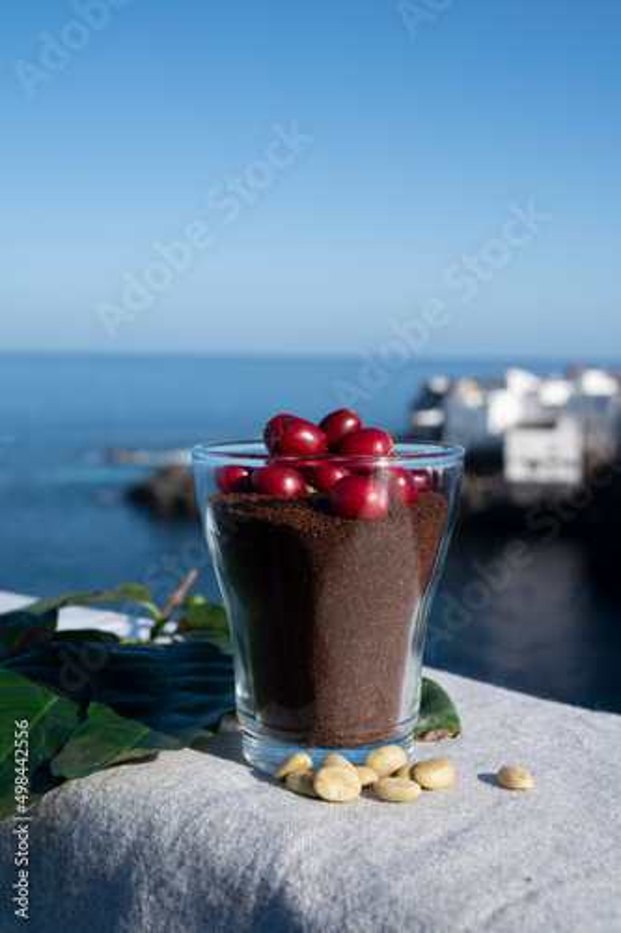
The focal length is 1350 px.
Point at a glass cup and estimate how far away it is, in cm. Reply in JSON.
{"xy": [327, 598], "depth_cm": 34.3}
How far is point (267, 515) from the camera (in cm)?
34.1
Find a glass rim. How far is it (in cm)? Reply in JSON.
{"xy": [319, 458], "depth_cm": 33.6}
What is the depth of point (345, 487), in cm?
33.6
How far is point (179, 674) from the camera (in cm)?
38.7
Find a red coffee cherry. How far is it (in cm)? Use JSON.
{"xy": [358, 499], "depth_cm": 33.7}
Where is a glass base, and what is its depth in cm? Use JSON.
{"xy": [282, 749], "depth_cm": 34.9}
